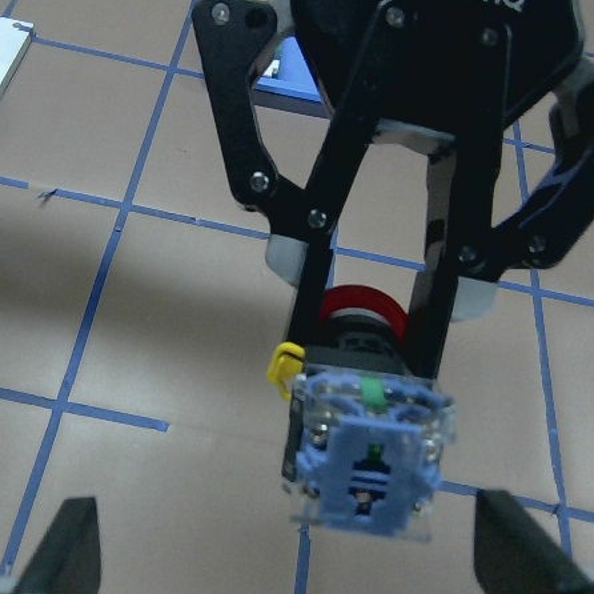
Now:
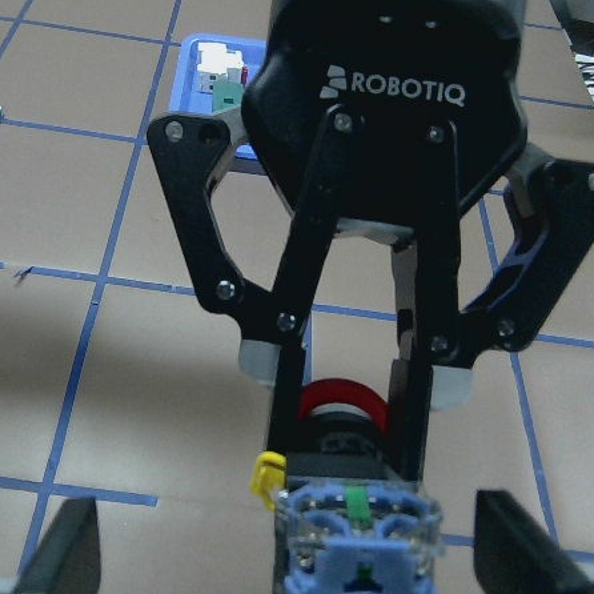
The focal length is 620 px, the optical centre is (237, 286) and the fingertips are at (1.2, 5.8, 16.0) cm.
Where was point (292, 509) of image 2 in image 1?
[309, 390]
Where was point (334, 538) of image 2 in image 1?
[349, 417]
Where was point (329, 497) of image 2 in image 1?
[346, 384]
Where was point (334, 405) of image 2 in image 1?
[356, 309]
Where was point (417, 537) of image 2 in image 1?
[429, 425]
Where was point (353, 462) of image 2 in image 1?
[371, 358]
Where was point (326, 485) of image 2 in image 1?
[344, 374]
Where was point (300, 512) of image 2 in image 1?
[316, 393]
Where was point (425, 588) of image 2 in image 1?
[432, 473]
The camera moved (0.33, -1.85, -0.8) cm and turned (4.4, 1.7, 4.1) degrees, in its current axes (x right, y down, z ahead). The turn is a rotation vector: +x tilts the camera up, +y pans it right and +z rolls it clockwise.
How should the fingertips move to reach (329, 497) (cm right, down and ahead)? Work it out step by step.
In image 1: (346, 384)
Lens distortion: small
Corrected for the turn = (346, 384) rotated by (-4.4, -1.7, -4.1) degrees = (337, 425)
Disparity in y = 425 - 497 = -72 px
Pixels from centre = 425 - 286 = 139 px
Depth = (focal length × move down - pixels from centre × move ahead) / disparity = (620 × (-1.85) - 139 × (-0.8)) / (-72) = (-1147 - (-111.2)) / (-72) = -1035.8 / (-72) = 14.4 cm
Right of the camera = (x - centre x) × depth / focal length = (329 - 237) × 14.4 / 620 = 2.1 cm
Down from the camera = (y - centre y) × depth / focal length = (497 - 286) × 14.4 / 620 = 4.9 cm
Offset = (right, down, depth) - fingertips = (2.1, 4.9, 14.4) - (1.2, 5.8, 16.0) = (0.9, -0.9, -1.6) cm
Would closing now pinch that exact spot? maybe
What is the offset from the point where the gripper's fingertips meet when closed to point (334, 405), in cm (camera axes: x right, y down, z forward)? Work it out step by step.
In image 1: (356, 309)
Lens distortion: small
Corrected for the turn = (356, 309) rotated by (-4.4, -1.7, -4.1) degrees = (341, 349)
Disparity in y = 349 - 405 = -56 px
Pixels from centre = 349 - 286 = 63 px
Depth = (focal length × move down - pixels from centre × move ahead) / disparity = (620 × (-1.85) - 63 × (-0.8)) / (-56) = (-1147 - (-50.4)) / (-56) = -1096.6 / (-56) = 19.6 cm
Right of the camera = (x - centre x) × depth / focal length = (334 - 237) × 19.6 / 620 = 3.1 cm
Down from the camera = (y - centre y) × depth / focal length = (405 - 286) × 19.6 / 620 = 3.8 cm
Offset = (right, down, depth) - fingertips = (3.1, 3.8, 19.6) - (1.2, 5.8, 16.0) = (1.9, -2.0, 3.6) cm
Would closing now pinch that exact spot? no
